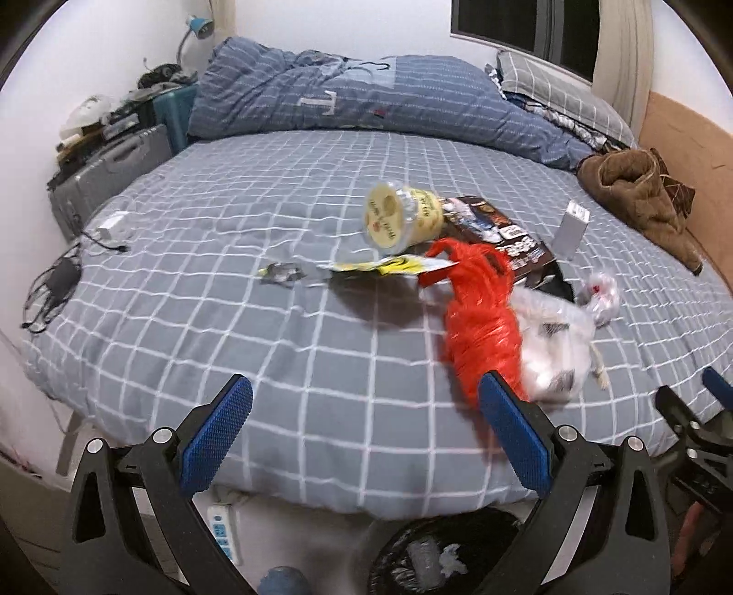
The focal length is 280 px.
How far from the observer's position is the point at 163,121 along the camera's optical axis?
0.66m

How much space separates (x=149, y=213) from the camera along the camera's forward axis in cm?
40.8

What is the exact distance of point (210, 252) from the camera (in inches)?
12.35

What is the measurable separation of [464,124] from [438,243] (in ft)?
2.40

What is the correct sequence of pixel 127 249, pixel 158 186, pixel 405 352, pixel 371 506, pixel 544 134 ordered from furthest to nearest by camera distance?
1. pixel 544 134
2. pixel 158 186
3. pixel 127 249
4. pixel 405 352
5. pixel 371 506

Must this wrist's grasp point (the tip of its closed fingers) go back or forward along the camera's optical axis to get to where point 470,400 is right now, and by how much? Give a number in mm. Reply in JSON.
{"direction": "forward", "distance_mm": 52}

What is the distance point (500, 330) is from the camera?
0.18m

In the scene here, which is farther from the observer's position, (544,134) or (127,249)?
(544,134)

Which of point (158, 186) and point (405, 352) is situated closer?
point (405, 352)

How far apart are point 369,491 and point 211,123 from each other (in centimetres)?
105.3

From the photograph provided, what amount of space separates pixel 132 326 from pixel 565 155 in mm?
1205

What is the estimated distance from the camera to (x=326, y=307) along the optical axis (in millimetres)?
261

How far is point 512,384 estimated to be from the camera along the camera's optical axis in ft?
0.55

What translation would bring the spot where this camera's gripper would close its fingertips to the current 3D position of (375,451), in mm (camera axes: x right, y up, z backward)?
(9, -73, -52)

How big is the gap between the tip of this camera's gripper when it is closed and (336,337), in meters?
0.11

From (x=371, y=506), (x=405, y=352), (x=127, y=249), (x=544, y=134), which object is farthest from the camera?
(x=544, y=134)

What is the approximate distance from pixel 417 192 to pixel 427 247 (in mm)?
74

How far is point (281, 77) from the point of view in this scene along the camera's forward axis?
0.71 meters

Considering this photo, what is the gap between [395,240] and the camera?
0.30 metres

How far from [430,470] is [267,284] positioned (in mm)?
230

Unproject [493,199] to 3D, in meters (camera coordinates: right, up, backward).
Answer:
(0.246, 0.194, -0.472)

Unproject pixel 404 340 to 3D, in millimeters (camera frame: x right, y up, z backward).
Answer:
(35, -34, -242)

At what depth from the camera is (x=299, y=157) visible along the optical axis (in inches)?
23.72

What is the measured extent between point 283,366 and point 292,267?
0.12 meters

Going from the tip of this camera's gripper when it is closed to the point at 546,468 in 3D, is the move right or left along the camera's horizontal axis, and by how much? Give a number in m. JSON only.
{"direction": "right", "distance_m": 0.050}

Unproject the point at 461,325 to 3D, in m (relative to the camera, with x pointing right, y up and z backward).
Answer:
(0.075, -0.018, -0.206)
